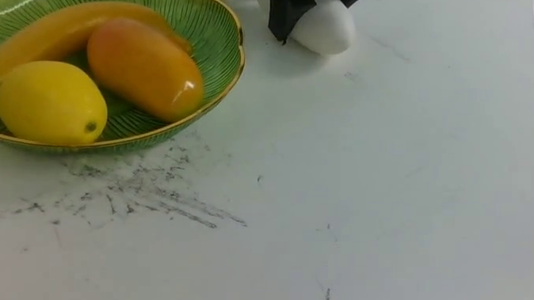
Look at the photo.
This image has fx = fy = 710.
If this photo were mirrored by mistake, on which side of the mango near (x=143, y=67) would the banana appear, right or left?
Right
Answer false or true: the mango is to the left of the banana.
False
